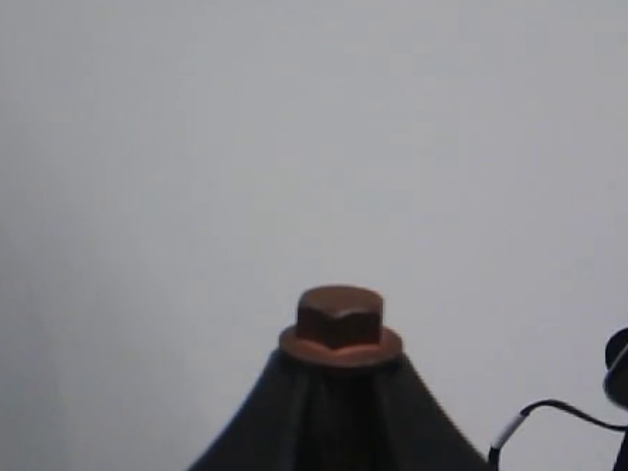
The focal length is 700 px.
- closest to cam between the rusty bolt at pixel (340,327) and point (80,196)?
- It's the rusty bolt at pixel (340,327).
- In the actual world, point (607,173) is how far from the rusty bolt at pixel (340,327)? Roughly is fine.
- roughly 0.56 metres
- What's the camera's distance to point (94,321)? Roughly is fine.
- I'd estimate 0.80 metres.
- I'd like the distance from the camera to point (607,173). Roughly is fine.
- Point (607,173) sits about 0.60 metres away.
- Check which of point (27,274) and point (387,143) is farther from the camera.
- Point (27,274) is farther.
